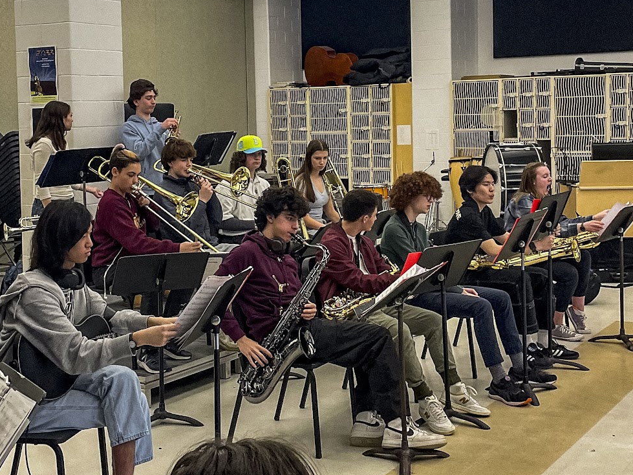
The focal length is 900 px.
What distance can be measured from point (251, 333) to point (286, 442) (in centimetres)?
265

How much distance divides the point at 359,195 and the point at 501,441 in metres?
1.28

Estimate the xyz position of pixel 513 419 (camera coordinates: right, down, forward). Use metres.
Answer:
(0.94, 0.87, 4.28)

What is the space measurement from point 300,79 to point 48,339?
8924 millimetres

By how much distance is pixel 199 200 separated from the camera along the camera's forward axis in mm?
5285

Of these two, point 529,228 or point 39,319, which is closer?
point 39,319

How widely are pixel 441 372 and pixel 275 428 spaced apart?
2.74 ft

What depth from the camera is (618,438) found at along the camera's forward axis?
13.1 ft

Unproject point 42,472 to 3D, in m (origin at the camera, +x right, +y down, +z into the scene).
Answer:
(-1.14, 0.98, 3.75)

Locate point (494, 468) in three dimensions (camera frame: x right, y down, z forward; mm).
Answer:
(730, 942, 3671)

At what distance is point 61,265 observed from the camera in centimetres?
303

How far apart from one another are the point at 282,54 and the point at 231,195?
5.60 m

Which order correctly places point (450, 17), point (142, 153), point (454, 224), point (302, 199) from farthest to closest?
point (450, 17) → point (142, 153) → point (454, 224) → point (302, 199)

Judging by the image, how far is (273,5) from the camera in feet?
35.7

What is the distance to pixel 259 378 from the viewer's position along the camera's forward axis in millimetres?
3829

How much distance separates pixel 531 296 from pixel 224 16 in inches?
267

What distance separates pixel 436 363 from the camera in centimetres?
436

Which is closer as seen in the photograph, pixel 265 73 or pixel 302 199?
pixel 302 199

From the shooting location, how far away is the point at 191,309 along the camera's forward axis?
304cm

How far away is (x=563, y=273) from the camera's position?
5.46m

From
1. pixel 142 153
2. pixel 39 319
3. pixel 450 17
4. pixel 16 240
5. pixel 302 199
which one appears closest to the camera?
pixel 39 319

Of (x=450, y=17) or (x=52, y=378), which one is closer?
(x=52, y=378)

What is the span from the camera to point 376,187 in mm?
9753
